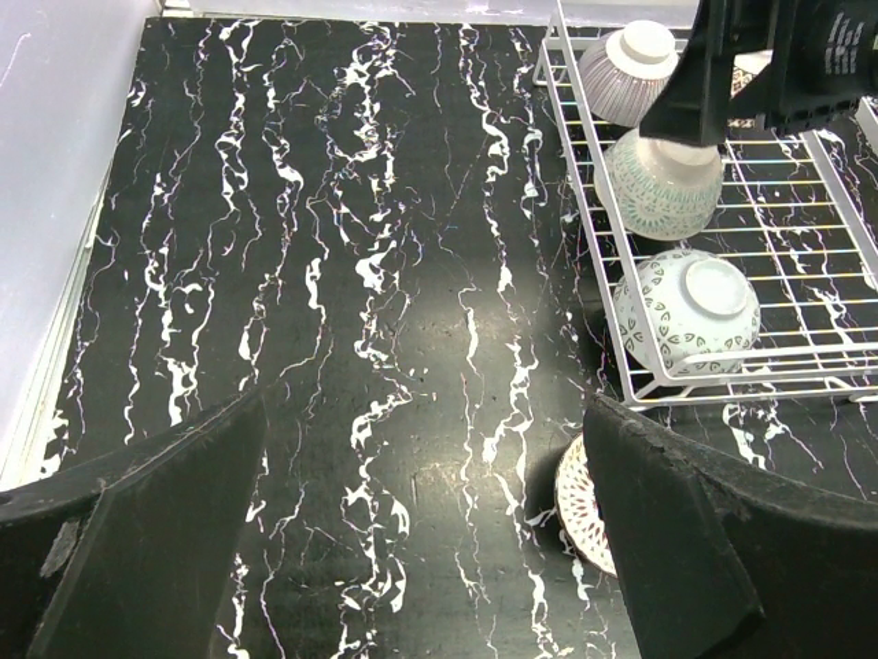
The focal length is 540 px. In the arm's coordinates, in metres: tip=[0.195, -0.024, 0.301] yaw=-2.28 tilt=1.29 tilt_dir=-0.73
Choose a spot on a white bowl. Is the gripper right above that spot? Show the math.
White bowl: at (703, 305)
Going straight down, the gripper lands at: (398, 510)
Offset right in the picture ~ 0.214 m
Offset up in the picture ~ 0.135 m
Picture right, in the arm's axes = (cos(yaw), sin(yaw)) = (cos(-2.28), sin(-2.28)) = (-0.651, -0.759)
Picture up, in the arm's axes = (-sin(yaw), cos(yaw)) = (0.759, -0.651)
Move = offset right * picture right + offset up * picture up = 0.214 * (-0.651, -0.759) + 0.135 * (0.759, -0.651) = (-0.037, -0.250) m
Goal = tip + move = (0.195, -0.024) + (-0.037, -0.250) = (0.158, -0.274) m
Distance to move = sqrt((-0.037)**2 + (-0.250)**2) = 0.253 m
Lined up (within 0.02 m)? 0.253 >= 0.02, so no
